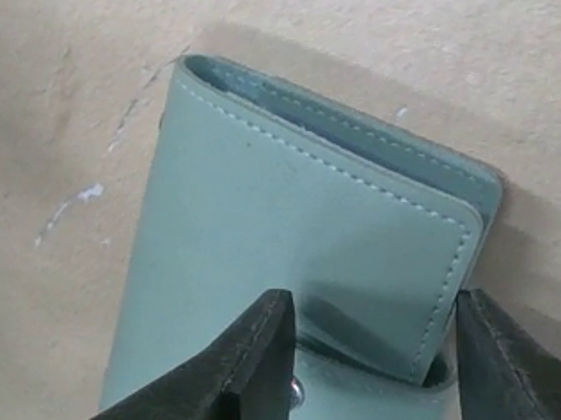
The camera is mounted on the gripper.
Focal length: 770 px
> What is the distance between the camera and the spot at (x=355, y=215), in millimetres?
149 mm
> Estimate the camera's range to the spot at (x=11, y=261). Measure in millimetres.
225 mm
> Which one is less deep in the scene, the spot at (x=201, y=208) or the spot at (x=196, y=381)?
the spot at (x=196, y=381)
> The spot at (x=462, y=227) and the spot at (x=132, y=20): which is further from the camera?
the spot at (x=132, y=20)
